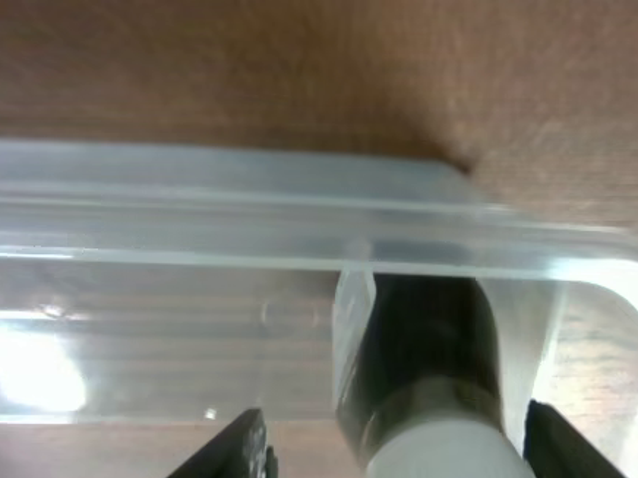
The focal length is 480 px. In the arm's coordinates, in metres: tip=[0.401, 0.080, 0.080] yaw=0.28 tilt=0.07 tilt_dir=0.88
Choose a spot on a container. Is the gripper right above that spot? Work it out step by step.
Container: at (142, 275)
Spot straight below the gripper: (376, 435)
Offset right in the picture: about -0.081 m
Offset up in the picture: about -0.002 m
Picture right, in the arm's axes = (cos(yaw), sin(yaw)) = (cos(0.28), sin(0.28)) = (0.961, 0.276)
Picture up, in the arm's axes = (-sin(yaw), cos(yaw)) = (-0.276, 0.961)
Move = offset right * picture right + offset up * picture up = -0.081 * (0.961, 0.276) + (-0.002) * (-0.276, 0.961) = (-0.077, -0.024) m
New position = tip + move = (0.401, 0.080) + (-0.077, -0.024) = (0.324, 0.056) m
Distance to move = sqrt((-0.077)^2 + (-0.024)^2) = 0.081 m
Lined up (within 0.02 m)? 0.081 >= 0.02, so no
